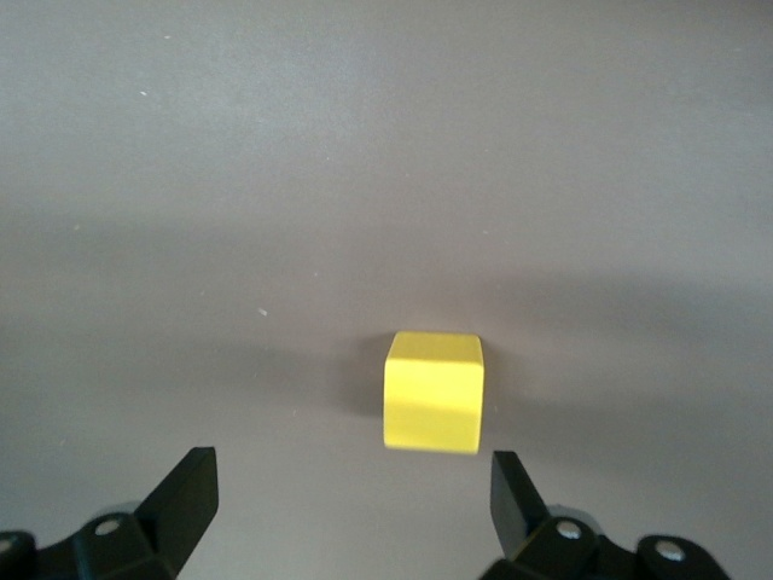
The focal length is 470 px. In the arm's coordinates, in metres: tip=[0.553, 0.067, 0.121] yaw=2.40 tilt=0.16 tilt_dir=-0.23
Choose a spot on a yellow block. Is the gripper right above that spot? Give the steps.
Yellow block: pixel (433, 369)
Where the gripper would land: (387, 382)
Offset right in the picture: about 0.023 m
Offset up in the picture: about 0.007 m
Picture right, in the arm's axes = (cos(yaw), sin(yaw)) = (cos(2.40), sin(2.40)) = (-0.737, 0.675)
Picture up, in the arm's axes = (-sin(yaw), cos(yaw)) = (-0.675, -0.737)
Move = offset right * picture right + offset up * picture up = 0.023 * (-0.737, 0.675) + 0.007 * (-0.675, -0.737) = (-0.022, 0.010) m
Target = tip + move = (0.553, 0.067) + (-0.022, 0.010) = (0.531, 0.077) m
Length of the move = sqrt((-0.022)^2 + 0.010^2) = 0.024 m
Lined up (within 0.02 m)? 0.024 >= 0.02, so no
